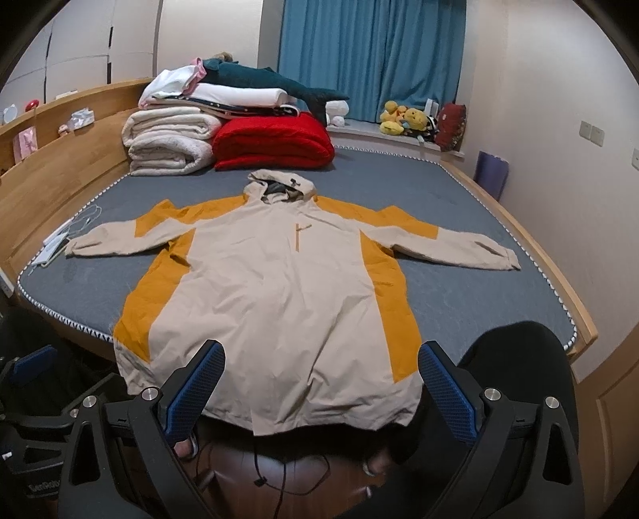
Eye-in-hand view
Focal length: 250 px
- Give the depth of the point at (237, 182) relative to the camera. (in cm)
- Around 94.2 centimeters.
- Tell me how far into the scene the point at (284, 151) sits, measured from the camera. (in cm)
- 102.0 centimeters or so.
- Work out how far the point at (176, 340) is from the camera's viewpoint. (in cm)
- Its depth is about 36.2 centimeters.
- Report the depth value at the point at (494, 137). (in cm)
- The depth is 116.7 centimeters.
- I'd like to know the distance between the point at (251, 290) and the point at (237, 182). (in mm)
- My estimate is 663 millimeters.
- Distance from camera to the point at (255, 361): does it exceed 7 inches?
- Yes
